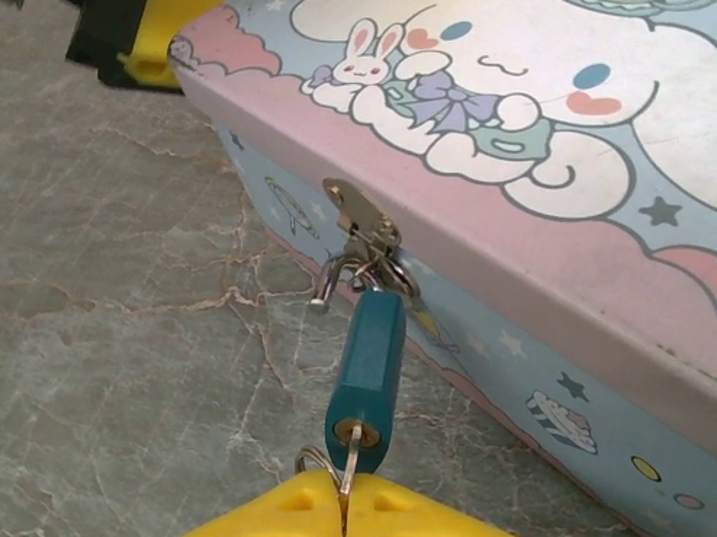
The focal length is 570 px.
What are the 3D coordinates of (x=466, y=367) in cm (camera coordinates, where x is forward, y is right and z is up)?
(13.9, 2.6, -2.4)

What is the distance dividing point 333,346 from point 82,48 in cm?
12.1

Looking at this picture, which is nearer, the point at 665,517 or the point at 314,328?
the point at 665,517

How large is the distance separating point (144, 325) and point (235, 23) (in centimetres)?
10.3

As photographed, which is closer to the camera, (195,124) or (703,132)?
(703,132)

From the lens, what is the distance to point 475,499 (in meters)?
0.14

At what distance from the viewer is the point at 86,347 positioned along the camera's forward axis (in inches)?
7.65

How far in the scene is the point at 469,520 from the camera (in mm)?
74

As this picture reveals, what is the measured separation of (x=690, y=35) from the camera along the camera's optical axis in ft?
0.36

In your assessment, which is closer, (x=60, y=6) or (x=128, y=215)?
(x=128, y=215)

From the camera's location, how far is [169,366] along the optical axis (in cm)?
18.2

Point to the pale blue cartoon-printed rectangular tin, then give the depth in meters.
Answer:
[560, 137], 0.103 meters

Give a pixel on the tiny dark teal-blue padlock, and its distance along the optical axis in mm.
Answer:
(367,360), 100 mm

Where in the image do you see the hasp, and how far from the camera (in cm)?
(360,221), 12.3 cm

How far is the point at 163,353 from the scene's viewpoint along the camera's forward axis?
186 millimetres

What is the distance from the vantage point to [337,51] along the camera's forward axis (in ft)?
0.45

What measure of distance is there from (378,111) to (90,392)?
133 millimetres

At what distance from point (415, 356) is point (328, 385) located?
27mm

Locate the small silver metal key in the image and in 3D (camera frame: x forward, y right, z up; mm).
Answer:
(350, 468), at (86, -1, -31)

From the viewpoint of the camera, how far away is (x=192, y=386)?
17.5cm

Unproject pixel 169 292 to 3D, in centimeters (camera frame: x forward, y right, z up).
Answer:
(20.2, -6.8, -0.9)
